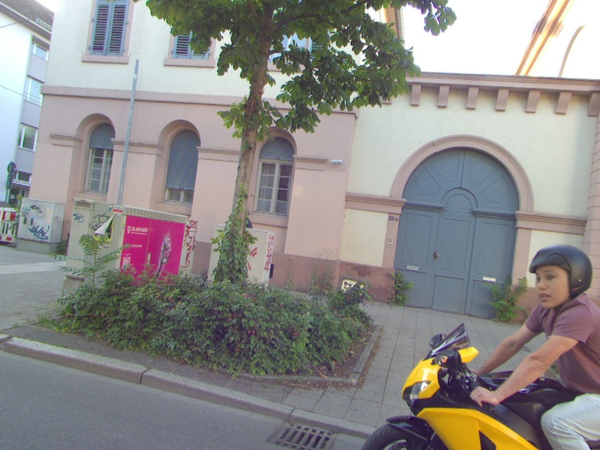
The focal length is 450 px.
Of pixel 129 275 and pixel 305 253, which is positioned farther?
pixel 305 253

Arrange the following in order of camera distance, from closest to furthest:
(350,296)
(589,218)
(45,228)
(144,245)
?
(144,245) < (350,296) < (589,218) < (45,228)

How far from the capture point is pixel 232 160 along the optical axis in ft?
39.0

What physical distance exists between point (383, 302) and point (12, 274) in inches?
312

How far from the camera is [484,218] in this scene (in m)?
10.8

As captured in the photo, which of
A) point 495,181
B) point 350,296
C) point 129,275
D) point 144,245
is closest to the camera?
point 129,275

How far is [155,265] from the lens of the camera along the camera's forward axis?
7155 millimetres

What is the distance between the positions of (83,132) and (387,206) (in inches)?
353

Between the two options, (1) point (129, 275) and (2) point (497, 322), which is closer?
(1) point (129, 275)

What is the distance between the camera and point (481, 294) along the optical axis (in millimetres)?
10650

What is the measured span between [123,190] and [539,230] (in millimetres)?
10619

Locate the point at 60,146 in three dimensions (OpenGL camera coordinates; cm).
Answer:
(-686, 217, -1331)

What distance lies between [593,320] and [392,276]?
349 inches

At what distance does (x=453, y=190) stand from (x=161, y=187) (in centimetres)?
781

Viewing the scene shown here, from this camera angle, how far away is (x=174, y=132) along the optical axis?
12.7 metres

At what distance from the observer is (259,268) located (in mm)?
8607

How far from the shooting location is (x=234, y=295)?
5019 mm

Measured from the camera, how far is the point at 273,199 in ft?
39.6

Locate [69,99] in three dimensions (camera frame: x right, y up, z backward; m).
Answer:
(-6.60, 3.45, -13.33)

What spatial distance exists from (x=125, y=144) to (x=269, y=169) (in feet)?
13.1

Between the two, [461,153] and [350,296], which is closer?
[350,296]

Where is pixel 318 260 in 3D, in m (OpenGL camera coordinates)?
(0.44, -0.84, -11.03)

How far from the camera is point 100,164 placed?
45.1ft
